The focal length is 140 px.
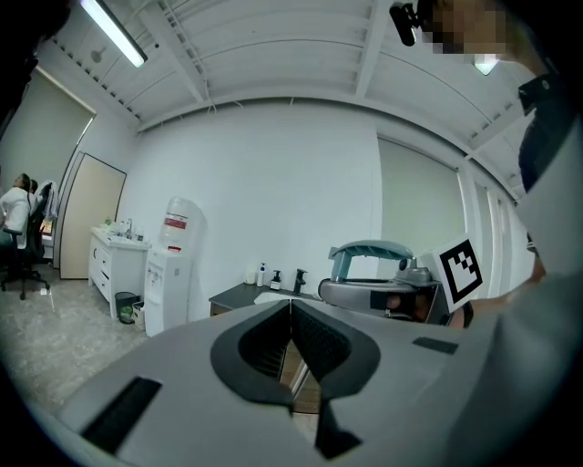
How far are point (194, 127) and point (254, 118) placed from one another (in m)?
0.939

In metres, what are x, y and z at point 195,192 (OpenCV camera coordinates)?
(-0.976, -0.402, 1.221)

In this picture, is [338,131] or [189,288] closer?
[189,288]

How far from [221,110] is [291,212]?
5.991 ft

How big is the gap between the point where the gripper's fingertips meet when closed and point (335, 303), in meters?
0.064

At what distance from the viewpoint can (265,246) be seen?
1.078 m

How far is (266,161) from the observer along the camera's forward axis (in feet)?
3.941

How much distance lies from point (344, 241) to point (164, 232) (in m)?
1.481

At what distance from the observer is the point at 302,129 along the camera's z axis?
1239 millimetres

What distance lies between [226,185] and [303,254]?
951 millimetres

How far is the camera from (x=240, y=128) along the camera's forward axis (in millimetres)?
1314

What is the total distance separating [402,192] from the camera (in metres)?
1.177

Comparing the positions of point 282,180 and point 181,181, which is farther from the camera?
point 181,181

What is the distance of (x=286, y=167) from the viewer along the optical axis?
117.4cm

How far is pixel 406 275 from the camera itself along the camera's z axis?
0.466 feet

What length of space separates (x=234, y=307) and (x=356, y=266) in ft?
2.931

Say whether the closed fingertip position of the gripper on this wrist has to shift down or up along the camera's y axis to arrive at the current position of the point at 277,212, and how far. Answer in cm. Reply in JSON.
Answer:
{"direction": "up", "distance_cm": 21.8}

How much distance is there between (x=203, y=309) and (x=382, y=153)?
7.992 feet

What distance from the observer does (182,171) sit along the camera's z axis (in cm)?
129.1

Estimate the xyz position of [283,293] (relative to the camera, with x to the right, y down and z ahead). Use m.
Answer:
(-0.049, 0.441, 0.942)

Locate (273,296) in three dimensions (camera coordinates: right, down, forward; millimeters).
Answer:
(-111, 428, 855)

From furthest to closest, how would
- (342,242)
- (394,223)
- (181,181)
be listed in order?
(181,181) > (394,223) > (342,242)

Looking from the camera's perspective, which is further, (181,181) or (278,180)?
(181,181)

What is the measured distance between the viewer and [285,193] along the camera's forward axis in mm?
1133

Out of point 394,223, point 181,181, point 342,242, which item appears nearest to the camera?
point 342,242

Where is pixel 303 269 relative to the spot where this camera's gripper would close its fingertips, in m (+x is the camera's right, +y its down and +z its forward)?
(0.093, 0.234, 0.920)

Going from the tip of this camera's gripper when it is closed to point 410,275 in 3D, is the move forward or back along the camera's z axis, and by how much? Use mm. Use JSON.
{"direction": "forward", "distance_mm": 23}
